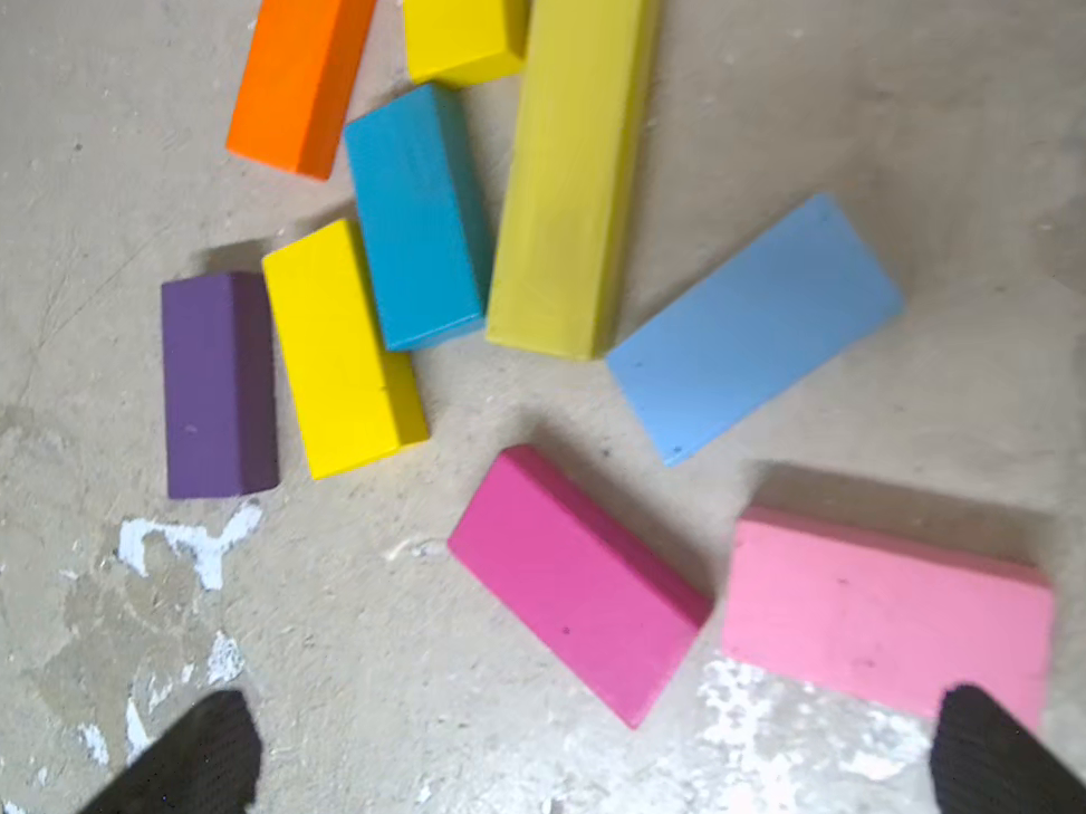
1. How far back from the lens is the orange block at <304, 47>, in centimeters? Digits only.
21.2
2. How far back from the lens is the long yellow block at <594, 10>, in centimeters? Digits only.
18.1
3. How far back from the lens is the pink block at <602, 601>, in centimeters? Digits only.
17.2
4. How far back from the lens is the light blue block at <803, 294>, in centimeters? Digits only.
16.0
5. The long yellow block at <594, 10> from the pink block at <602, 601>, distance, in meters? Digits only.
0.129
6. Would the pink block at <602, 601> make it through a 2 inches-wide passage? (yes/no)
Yes
